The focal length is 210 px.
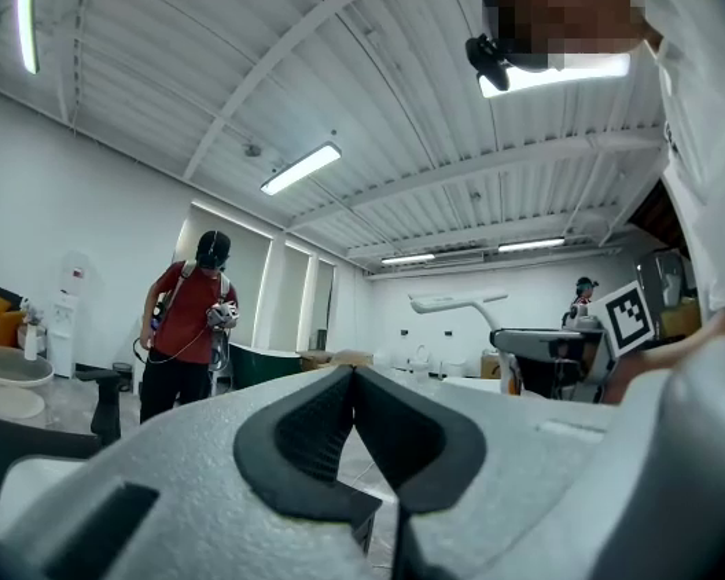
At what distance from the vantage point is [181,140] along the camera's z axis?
5.183ft

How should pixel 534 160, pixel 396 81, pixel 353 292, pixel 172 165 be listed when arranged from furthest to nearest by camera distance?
1. pixel 353 292
2. pixel 172 165
3. pixel 534 160
4. pixel 396 81

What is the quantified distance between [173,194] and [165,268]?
1071 millimetres

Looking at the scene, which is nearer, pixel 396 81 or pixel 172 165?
pixel 396 81

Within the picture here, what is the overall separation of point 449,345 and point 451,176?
3544 mm

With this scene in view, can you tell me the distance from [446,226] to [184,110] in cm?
410.9

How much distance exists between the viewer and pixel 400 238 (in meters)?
4.162

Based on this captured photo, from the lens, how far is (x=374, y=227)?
369.9 cm

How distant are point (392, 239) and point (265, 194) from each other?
103.38 inches

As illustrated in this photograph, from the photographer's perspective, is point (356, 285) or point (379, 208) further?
point (356, 285)

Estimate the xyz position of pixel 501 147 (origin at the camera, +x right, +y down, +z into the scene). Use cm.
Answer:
(151.6, -146.0, 166.8)

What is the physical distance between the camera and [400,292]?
5.087 metres

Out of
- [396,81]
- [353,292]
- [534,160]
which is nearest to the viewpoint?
[396,81]

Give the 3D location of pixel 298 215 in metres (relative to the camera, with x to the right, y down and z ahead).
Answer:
(-1.162, -1.352, 3.495)

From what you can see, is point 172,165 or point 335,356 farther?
point 335,356

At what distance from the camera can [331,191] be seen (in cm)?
276.0

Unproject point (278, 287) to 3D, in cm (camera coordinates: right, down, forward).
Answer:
(-159.4, -1.8, 374.6)

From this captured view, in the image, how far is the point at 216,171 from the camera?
2213mm

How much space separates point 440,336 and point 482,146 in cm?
379.9

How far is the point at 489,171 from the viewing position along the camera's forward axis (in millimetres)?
1832

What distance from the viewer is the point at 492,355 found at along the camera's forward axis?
3669 mm

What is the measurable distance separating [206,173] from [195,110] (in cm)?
115.0

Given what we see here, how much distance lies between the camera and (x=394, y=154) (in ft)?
6.542
